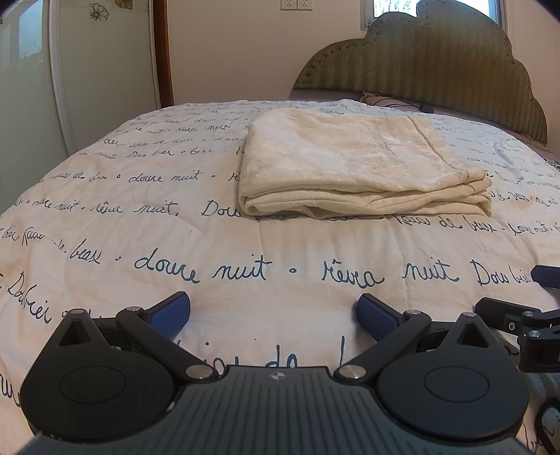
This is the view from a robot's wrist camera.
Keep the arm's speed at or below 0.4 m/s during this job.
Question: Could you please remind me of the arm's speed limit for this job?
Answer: 0.4 m/s

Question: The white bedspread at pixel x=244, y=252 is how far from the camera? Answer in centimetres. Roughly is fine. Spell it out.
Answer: Seventeen centimetres

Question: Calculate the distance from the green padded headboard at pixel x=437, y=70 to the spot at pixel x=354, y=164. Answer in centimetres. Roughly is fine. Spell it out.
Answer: One hundred forty-nine centimetres

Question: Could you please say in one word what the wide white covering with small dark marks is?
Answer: Bedspread

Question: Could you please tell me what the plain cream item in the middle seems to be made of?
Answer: It seems to be made of soft fabric.

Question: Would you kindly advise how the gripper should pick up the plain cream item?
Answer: Pinch it gently but firmly near an edge and lift it slowly so that it keeps its shape.

